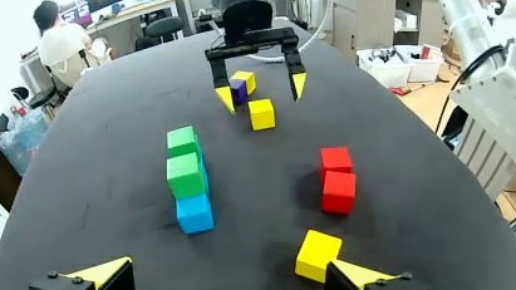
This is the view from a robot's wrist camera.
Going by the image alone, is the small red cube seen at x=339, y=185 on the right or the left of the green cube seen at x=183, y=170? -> right
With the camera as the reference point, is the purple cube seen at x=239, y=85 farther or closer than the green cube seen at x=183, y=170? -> farther
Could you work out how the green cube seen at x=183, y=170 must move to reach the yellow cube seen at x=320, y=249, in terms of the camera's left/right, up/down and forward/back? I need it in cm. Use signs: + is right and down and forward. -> (11.6, 6.3, -4.7)
